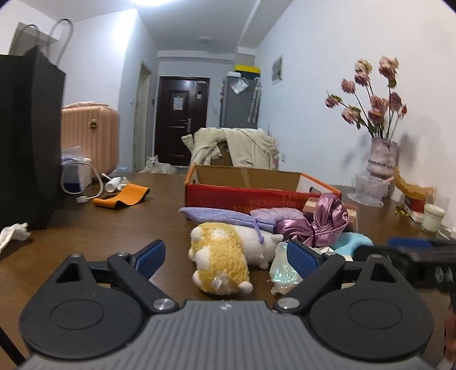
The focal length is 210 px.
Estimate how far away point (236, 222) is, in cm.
28.0
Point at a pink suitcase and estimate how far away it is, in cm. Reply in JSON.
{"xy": [91, 136], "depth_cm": 51.6}
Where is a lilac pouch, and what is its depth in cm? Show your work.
Location: (216, 216)
Endpoints: (181, 213), (275, 225)
Size in pixels = √((275 − 181)² + (225 − 213)²) = 95 px
Actual size ≈ 13.6 cm
Depth = focal length × actual size / size in pixels = 210 × 13.6 / 95 = 30.1 cm
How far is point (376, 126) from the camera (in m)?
0.692
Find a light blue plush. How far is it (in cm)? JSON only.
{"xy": [350, 242], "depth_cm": 27.5}
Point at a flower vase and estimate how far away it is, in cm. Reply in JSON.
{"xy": [382, 156], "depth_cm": 66.8}
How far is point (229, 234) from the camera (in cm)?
24.2
